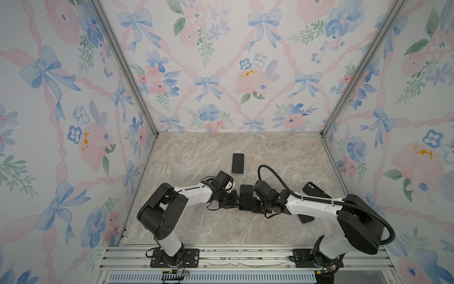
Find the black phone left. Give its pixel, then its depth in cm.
(237, 160), 107.7 cm
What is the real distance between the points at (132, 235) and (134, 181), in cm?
30.4
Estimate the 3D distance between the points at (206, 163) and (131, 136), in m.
0.444
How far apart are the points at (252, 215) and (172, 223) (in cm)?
51.4
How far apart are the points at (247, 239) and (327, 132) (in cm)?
90.8
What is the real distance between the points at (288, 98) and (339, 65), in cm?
28.8
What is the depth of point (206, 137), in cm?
121.1
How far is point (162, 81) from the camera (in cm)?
97.1
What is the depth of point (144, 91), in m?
1.019
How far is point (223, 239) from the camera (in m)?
0.810
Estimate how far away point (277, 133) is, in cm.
123.4
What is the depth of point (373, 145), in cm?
84.2
